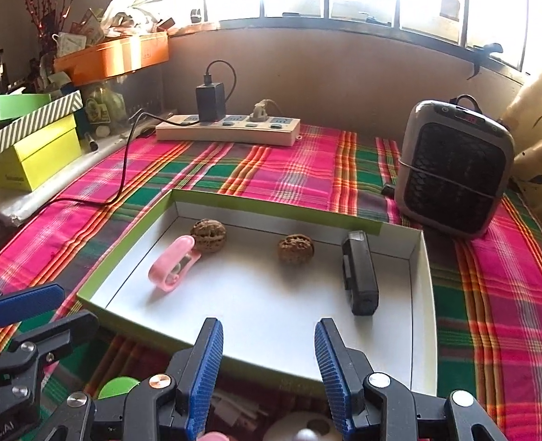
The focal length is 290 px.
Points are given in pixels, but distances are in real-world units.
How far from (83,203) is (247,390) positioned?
0.322m

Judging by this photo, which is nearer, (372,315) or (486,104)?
(372,315)

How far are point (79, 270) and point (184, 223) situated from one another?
0.120 m

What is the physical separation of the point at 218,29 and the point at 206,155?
1.183ft

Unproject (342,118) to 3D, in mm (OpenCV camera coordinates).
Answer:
(149, -215, 561)

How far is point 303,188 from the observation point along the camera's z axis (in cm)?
33.6

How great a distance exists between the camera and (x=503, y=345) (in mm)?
163

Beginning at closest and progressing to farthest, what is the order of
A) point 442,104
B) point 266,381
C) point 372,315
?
point 266,381
point 372,315
point 442,104

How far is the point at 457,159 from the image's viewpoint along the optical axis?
0.749 ft

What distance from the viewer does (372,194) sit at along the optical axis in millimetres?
334

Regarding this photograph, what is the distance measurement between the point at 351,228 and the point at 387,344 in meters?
0.103

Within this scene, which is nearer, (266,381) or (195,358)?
(195,358)

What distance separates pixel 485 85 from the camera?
397 mm

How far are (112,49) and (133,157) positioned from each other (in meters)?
0.246

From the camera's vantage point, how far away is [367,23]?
1.443ft

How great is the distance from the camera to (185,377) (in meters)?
0.075

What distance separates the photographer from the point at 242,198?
258mm

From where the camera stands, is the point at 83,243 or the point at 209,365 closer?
the point at 209,365

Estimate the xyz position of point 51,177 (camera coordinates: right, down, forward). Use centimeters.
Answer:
(-40.5, -9.3, 41.6)

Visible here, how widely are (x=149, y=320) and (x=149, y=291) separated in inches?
1.13

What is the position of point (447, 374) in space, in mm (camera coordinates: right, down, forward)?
(127, 104, 153)

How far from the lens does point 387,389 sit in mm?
68

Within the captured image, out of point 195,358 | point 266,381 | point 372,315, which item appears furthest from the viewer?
point 372,315
